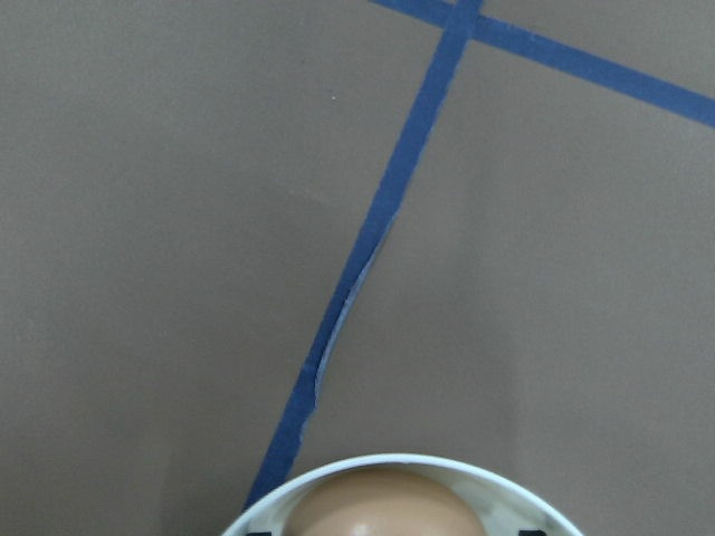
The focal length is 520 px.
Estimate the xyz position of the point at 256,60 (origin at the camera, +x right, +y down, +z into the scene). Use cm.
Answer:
(-3.8, -7.9, 19.5)

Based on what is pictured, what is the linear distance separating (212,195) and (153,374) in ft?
0.220

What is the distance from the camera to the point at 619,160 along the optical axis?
0.186 meters

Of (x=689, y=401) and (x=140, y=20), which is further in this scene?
(x=140, y=20)

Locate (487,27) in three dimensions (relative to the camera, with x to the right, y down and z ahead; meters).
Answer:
(0.048, -0.091, 0.193)

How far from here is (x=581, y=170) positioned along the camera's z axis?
0.610ft

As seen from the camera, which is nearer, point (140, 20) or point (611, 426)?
point (611, 426)

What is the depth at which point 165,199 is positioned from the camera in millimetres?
190

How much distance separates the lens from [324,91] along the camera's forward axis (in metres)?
0.193

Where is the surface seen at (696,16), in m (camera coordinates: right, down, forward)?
(0.125, -0.095, 0.191)

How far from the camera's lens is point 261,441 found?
180 mm

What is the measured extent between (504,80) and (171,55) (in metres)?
0.125

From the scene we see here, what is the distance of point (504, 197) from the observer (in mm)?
186

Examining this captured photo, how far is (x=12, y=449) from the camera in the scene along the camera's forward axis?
0.182m

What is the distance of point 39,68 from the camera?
0.649 ft

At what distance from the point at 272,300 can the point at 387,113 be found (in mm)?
80

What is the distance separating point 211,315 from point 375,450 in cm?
7.4

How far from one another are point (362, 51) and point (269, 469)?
154mm

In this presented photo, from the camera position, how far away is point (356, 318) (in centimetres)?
18.3

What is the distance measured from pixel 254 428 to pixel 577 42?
182mm
